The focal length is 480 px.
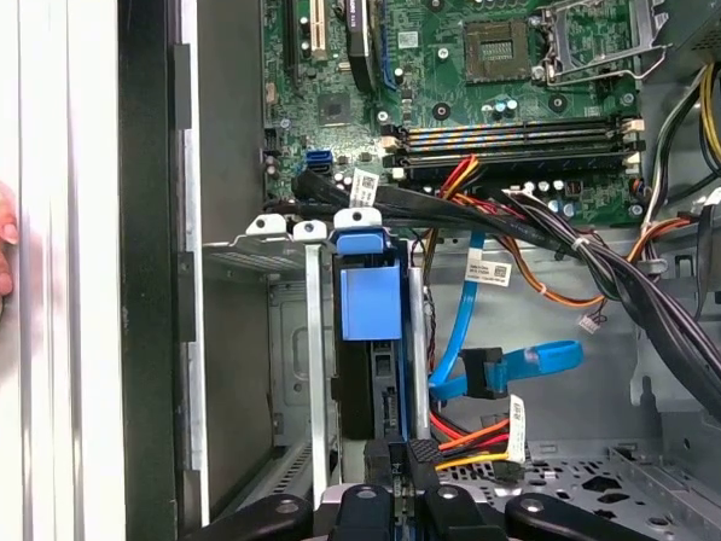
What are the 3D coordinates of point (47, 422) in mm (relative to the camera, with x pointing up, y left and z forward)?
(-112, 232, 353)

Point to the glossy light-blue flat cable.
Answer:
[534,361]

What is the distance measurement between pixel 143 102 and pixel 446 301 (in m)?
0.22

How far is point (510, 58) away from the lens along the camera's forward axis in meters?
0.31

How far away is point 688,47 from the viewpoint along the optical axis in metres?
0.27

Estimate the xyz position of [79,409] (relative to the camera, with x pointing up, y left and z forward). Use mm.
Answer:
(-103, 207, 351)

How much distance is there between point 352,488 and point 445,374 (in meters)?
0.14

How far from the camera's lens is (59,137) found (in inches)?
14.43

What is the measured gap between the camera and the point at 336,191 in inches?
9.93

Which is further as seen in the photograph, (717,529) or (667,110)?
(667,110)

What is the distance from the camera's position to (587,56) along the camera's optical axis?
306mm

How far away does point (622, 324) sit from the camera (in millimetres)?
310

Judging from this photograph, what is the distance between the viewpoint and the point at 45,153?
14.45 inches

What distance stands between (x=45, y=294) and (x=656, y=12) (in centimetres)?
45.4

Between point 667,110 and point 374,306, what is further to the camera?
point 667,110

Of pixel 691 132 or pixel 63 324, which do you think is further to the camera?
pixel 63 324

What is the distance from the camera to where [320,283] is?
17.9 centimetres
